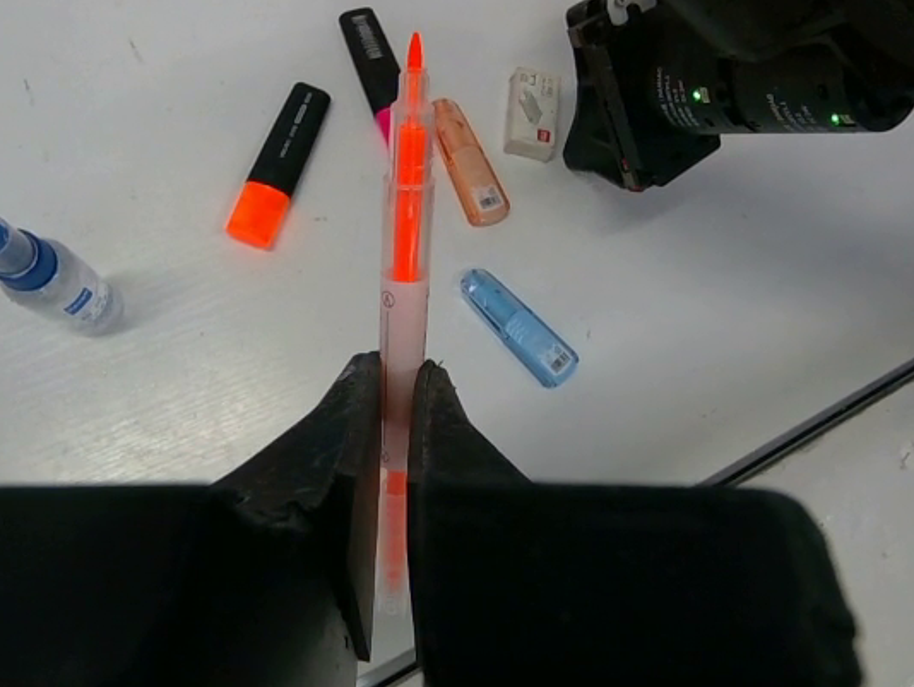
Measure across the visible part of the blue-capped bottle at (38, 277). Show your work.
Actual size ≈ 2.9 cm
Endpoints: (25, 305), (56, 242)
Size in the image = √((56 − 25)² + (305 − 242)²) = 70 px
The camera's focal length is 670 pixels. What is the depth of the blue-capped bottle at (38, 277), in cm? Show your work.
Depth = focal length × actual size / size in the image = 670 × 2.9 / 70 = 27.8 cm
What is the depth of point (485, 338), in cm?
40.1
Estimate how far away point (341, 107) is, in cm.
41.7
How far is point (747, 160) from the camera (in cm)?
46.3
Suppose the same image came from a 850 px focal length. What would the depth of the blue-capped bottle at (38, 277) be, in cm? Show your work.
Depth = focal length × actual size / size in the image = 850 × 2.9 / 70 = 35.2 cm
